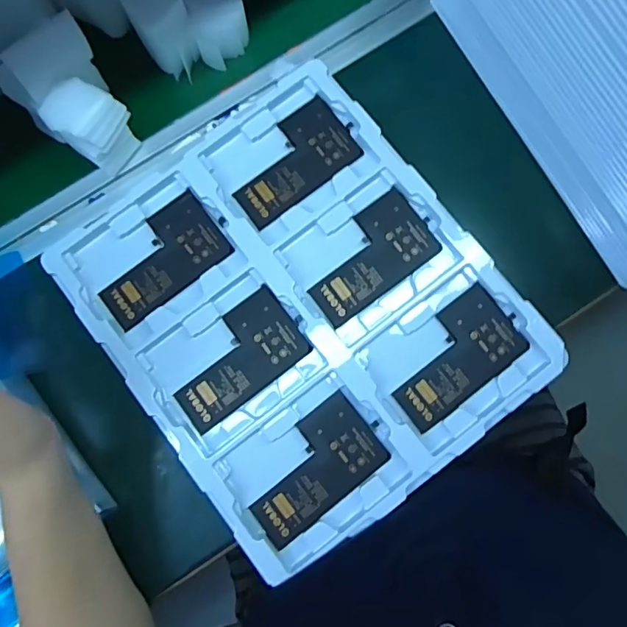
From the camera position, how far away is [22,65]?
1.216ft

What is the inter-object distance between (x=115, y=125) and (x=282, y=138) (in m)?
0.134

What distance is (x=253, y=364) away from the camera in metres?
0.388

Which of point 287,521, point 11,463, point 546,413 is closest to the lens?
point 11,463

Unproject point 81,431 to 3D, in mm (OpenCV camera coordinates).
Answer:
(-204, 104, 437)

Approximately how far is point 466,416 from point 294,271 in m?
0.173

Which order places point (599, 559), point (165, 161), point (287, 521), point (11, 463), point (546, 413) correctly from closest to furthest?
point (599, 559)
point (11, 463)
point (287, 521)
point (165, 161)
point (546, 413)

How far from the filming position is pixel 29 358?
425 millimetres

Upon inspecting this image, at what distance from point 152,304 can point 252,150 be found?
0.150m

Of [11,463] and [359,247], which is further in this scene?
[359,247]

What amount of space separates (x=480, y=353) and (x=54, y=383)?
1.184ft

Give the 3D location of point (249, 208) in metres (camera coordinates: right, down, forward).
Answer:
(-0.052, -0.085, 0.404)

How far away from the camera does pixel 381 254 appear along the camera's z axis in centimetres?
39.8

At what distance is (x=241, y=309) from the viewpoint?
1.295 feet

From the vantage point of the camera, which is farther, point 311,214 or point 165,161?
point 165,161

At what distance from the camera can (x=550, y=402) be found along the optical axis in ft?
1.899

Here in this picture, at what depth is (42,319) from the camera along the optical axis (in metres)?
0.443

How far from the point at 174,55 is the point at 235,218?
6.18 inches

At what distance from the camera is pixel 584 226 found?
427 mm

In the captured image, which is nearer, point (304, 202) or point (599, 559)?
point (599, 559)

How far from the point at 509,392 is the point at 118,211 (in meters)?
0.342

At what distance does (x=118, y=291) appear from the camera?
397 mm

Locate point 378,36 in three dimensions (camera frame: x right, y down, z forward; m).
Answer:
(0.061, -0.259, 0.465)
